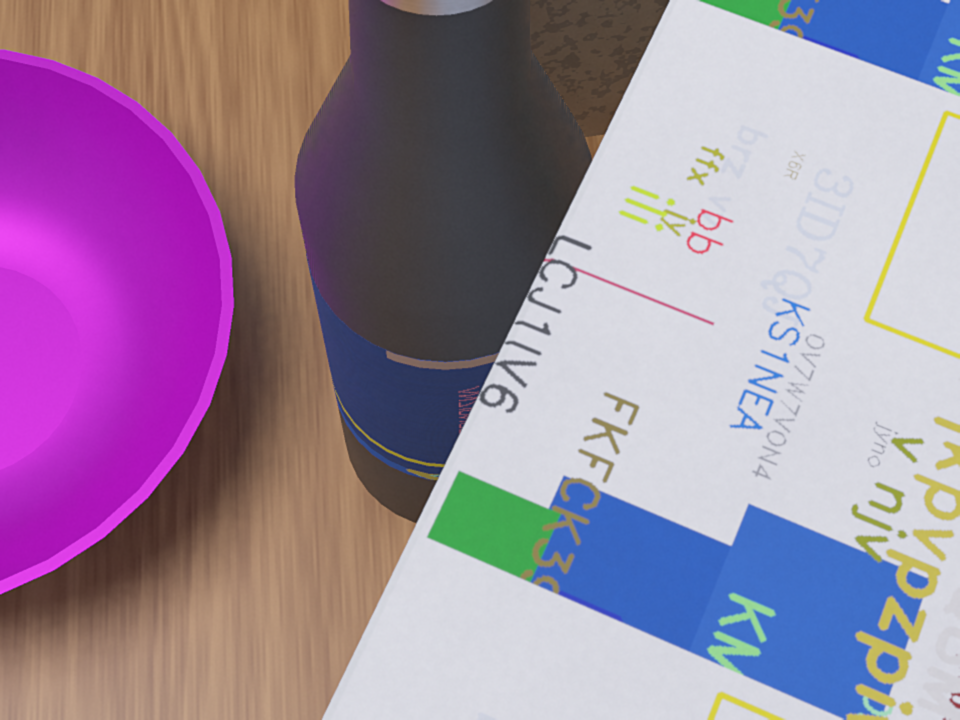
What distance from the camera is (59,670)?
419mm

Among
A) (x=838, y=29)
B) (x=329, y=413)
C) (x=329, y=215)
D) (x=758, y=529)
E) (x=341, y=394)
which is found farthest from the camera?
(x=329, y=413)

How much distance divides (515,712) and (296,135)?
364 millimetres

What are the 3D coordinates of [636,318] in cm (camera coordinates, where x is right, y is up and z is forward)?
(1.5, 0.4, 15.3)

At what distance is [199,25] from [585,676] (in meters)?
0.40

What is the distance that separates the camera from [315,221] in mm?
309

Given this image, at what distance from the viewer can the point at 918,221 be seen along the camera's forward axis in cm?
15.7

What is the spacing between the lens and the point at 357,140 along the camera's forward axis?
286 mm

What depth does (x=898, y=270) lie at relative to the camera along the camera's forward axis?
15.5cm

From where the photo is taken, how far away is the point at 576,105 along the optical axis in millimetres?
466

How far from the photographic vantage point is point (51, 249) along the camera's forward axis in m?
0.46

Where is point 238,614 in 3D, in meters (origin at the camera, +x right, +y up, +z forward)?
(-0.064, -0.068, 0.425)

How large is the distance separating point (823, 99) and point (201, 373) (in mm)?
278

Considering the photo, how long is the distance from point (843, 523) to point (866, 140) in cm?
4.1

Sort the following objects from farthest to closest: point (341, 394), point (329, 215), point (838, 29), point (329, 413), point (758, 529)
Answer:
point (329, 413), point (341, 394), point (329, 215), point (838, 29), point (758, 529)

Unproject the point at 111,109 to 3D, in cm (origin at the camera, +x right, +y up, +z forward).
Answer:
(-10.1, 6.9, 44.0)

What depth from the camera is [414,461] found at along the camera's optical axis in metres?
0.39

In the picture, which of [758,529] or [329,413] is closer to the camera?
[758,529]

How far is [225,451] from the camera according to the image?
44.3cm

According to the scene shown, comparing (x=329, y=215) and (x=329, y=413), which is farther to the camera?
(x=329, y=413)

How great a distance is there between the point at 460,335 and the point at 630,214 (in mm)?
162

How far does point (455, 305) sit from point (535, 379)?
6.17 inches
